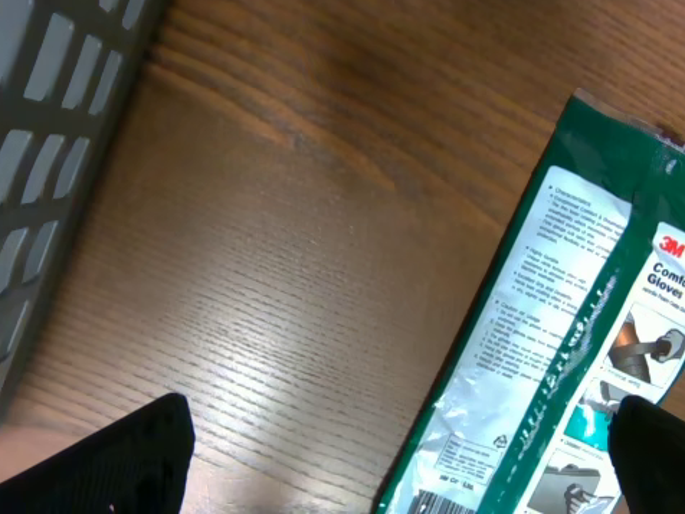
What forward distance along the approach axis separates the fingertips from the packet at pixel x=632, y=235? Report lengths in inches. 6.6 inches
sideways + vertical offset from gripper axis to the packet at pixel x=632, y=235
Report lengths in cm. 13.1 centimetres right, 3.1 centimetres down
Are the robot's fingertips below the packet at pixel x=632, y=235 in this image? yes
